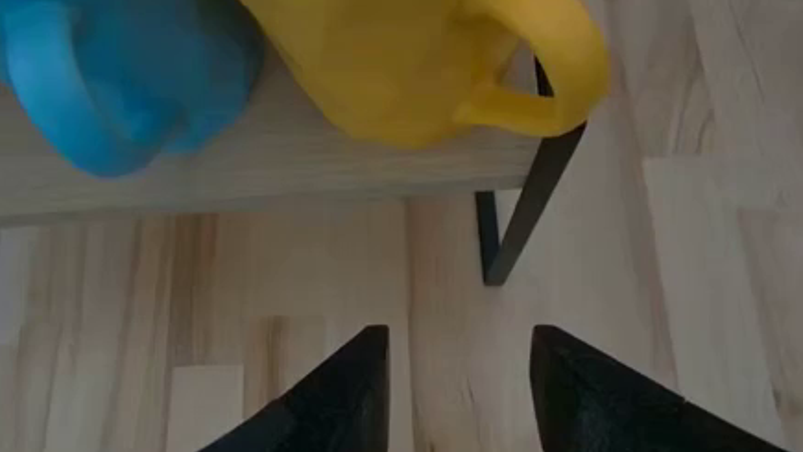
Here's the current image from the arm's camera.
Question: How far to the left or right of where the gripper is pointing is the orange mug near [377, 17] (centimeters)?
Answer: 2 to the left

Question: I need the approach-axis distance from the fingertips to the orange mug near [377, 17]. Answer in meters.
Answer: 0.04

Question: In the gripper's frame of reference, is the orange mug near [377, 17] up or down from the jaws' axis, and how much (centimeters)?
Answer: 6 up

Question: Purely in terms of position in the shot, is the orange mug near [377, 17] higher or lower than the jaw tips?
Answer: higher

